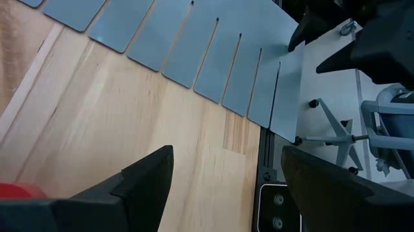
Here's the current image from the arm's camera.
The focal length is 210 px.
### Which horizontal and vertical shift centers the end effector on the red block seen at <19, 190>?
11.5 cm to the left, then 2.2 cm down

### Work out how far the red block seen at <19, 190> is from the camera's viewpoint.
11.5 cm

